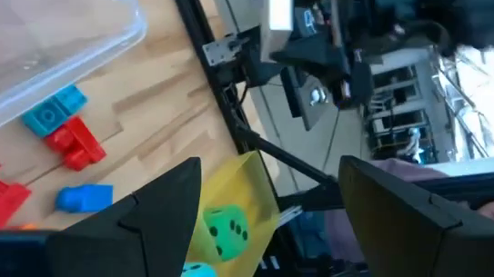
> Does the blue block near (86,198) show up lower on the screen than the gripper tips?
Yes.
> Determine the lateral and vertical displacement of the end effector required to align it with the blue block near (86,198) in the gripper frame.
Left: 20.1 cm and down: 15.6 cm.
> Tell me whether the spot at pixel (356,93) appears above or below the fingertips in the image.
Above.
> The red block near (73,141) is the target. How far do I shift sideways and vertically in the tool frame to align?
Left: 22.2 cm and down: 9.5 cm.
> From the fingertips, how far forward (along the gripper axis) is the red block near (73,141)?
22.8 cm.
